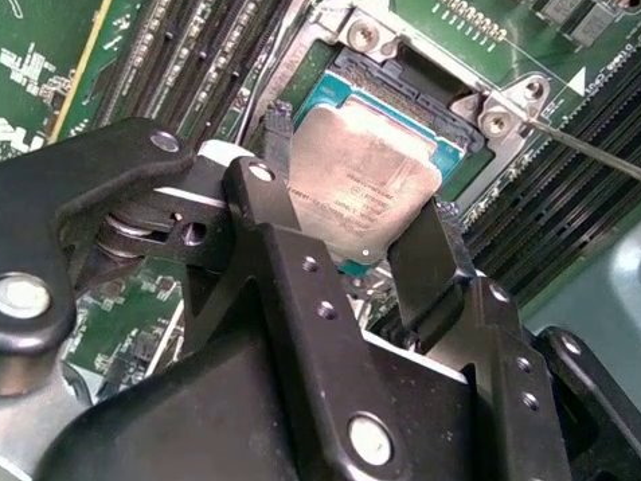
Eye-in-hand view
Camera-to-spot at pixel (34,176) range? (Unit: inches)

3.0

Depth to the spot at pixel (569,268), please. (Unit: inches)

7.4

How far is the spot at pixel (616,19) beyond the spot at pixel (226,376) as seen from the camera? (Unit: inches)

2.9

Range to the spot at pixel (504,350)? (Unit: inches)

3.8

